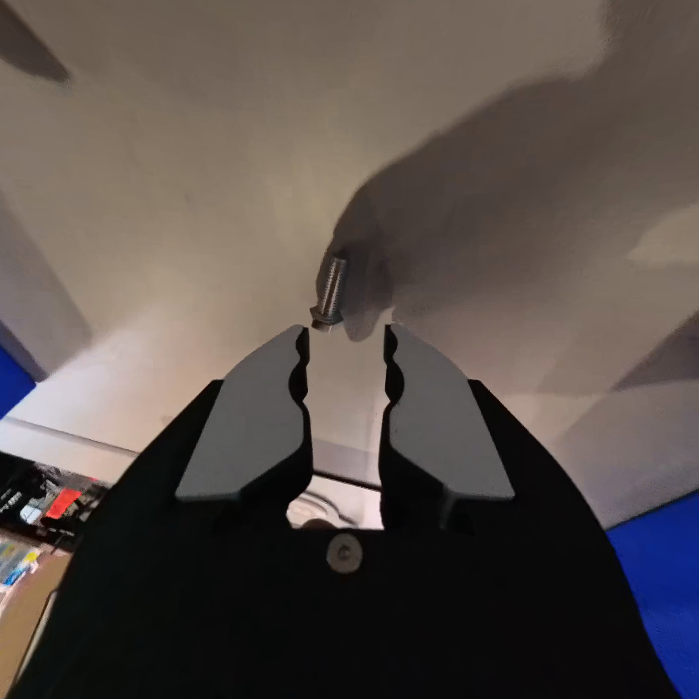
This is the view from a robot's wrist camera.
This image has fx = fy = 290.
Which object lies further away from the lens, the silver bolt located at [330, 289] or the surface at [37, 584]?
surface at [37, 584]
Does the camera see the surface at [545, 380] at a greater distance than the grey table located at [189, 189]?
Yes
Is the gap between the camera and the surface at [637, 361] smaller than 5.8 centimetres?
No
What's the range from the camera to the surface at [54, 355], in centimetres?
25.3
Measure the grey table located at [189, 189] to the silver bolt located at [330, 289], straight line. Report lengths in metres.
0.074
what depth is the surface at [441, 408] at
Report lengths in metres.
0.083
